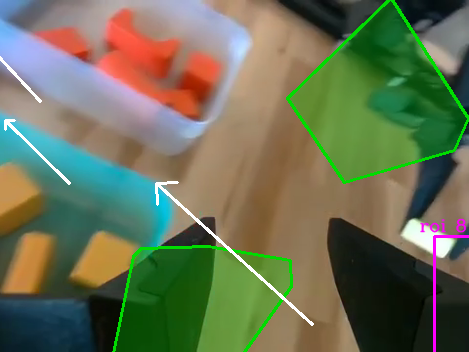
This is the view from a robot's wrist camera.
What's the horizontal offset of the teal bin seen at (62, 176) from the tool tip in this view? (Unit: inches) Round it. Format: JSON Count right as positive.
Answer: {"right_in": -6}
